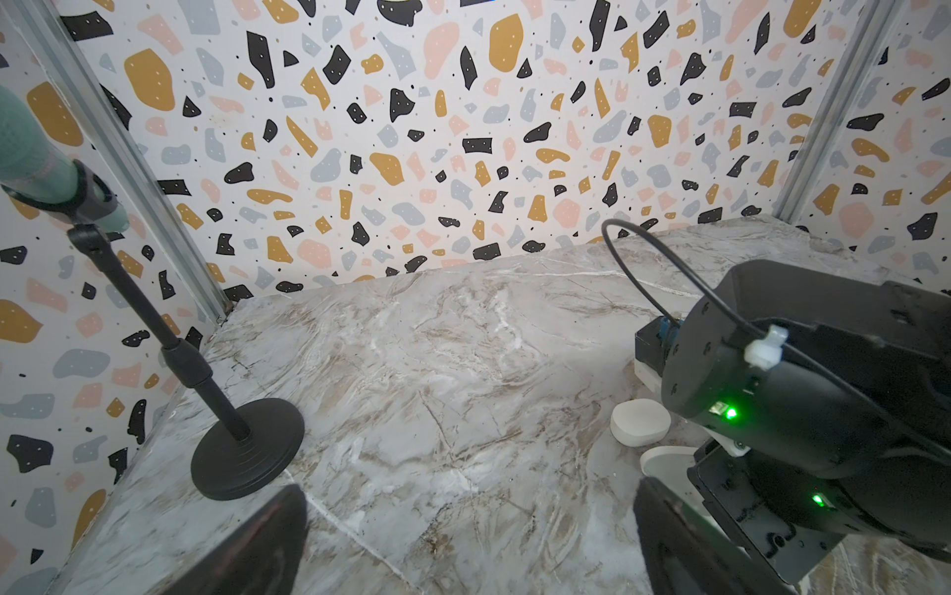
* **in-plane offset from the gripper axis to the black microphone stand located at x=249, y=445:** Left by 0.240 metres; down by 0.199 metres
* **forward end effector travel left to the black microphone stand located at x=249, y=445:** 0.211 metres
